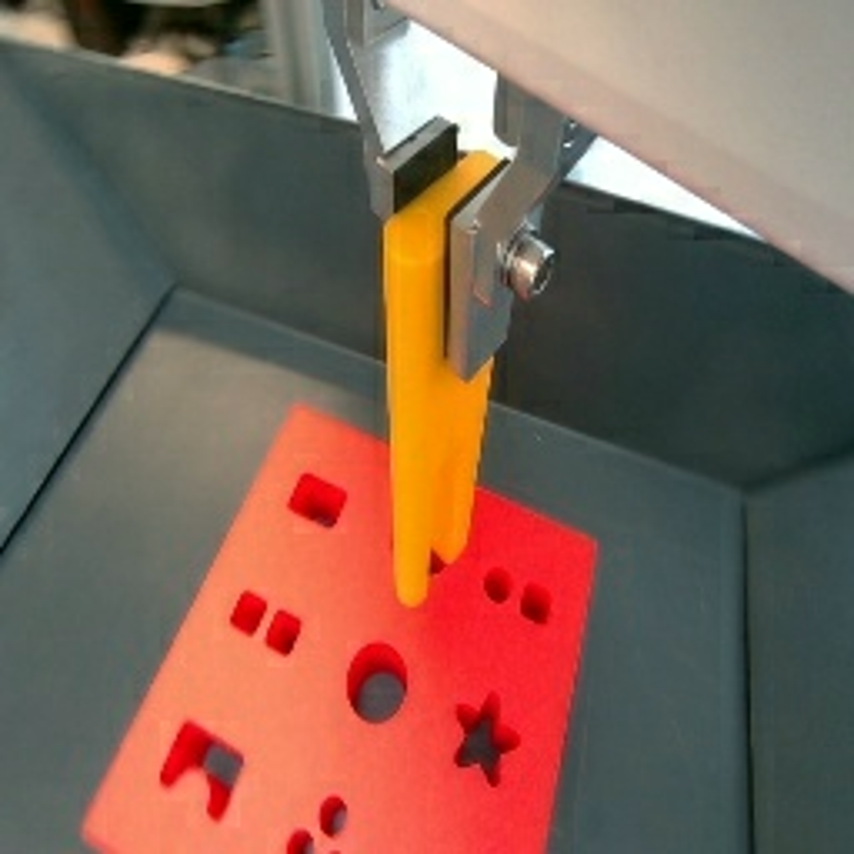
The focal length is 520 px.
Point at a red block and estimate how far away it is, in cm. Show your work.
Pixel: (298, 708)
Edge pixels: (186, 621), (550, 787)
Apparent span = √((550 − 186)² + (787 − 621)²) = 400 px
Physical span ≈ 22.7 cm
Distance = focal length × physical span ÷ apparent span = 520 × 22.7 ÷ 400 = 29.5 cm
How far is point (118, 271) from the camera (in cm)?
46.5
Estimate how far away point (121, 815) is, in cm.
27.6
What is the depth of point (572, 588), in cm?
33.5
